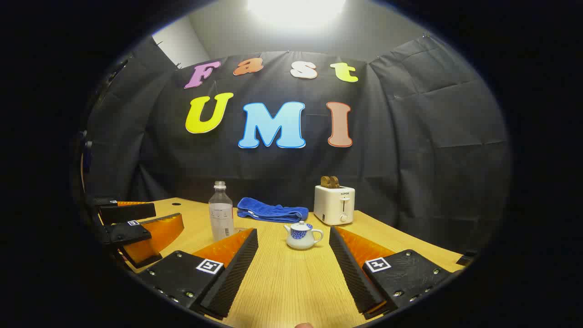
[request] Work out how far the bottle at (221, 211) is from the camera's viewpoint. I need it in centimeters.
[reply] ~28.1 cm.
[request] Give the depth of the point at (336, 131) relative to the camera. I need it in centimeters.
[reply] ~76.7 cm.
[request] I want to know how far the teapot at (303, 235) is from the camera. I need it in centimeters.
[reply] ~32.9 cm.
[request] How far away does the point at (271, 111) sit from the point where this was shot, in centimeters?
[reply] ~73.1 cm.
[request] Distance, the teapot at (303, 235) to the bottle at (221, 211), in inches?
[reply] ~8.1 in.
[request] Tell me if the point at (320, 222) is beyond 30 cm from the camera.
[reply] Yes.
